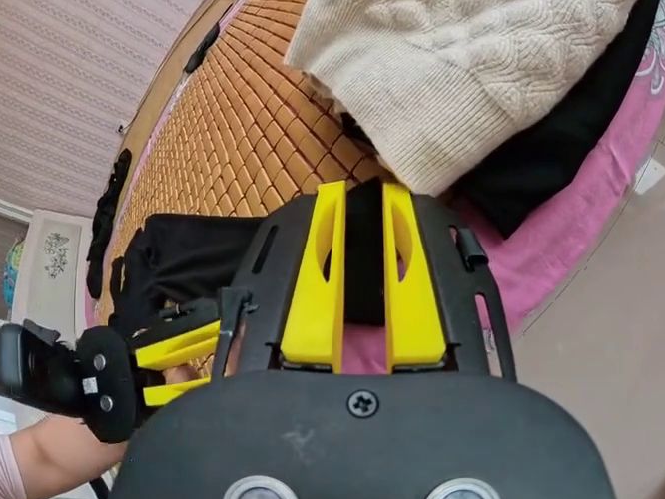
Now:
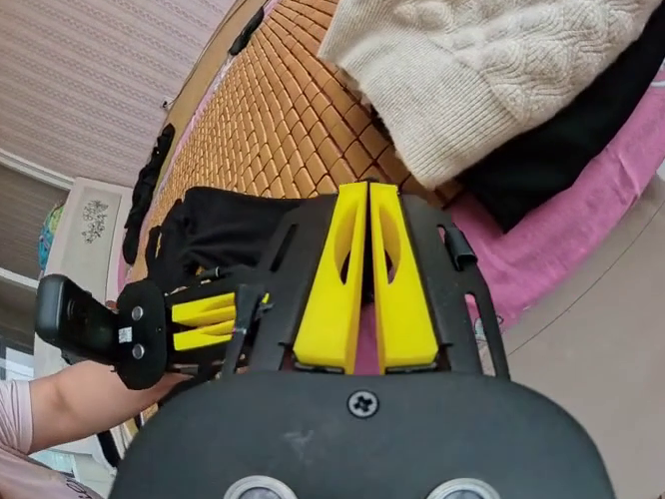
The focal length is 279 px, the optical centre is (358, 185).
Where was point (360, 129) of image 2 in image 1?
[332, 140]
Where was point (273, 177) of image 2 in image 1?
[237, 198]
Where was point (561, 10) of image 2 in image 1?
[549, 3]
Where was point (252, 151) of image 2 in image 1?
[213, 171]
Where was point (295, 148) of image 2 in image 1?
[259, 165]
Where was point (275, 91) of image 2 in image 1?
[234, 107]
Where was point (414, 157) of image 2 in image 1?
[403, 164]
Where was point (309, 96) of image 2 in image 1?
[271, 109]
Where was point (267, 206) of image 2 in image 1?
[234, 226]
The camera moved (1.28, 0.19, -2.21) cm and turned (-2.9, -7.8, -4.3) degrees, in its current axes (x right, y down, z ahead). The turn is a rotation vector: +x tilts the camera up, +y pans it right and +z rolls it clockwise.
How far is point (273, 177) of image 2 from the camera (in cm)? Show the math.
Same point in image 1: (237, 198)
Lens distortion: too large to triangulate
Depth by eye ≈ 40.3 cm
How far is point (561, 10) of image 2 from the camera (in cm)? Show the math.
Same point in image 1: (549, 3)
Lens distortion: too large to triangulate
Depth by eye ≈ 11.7 cm
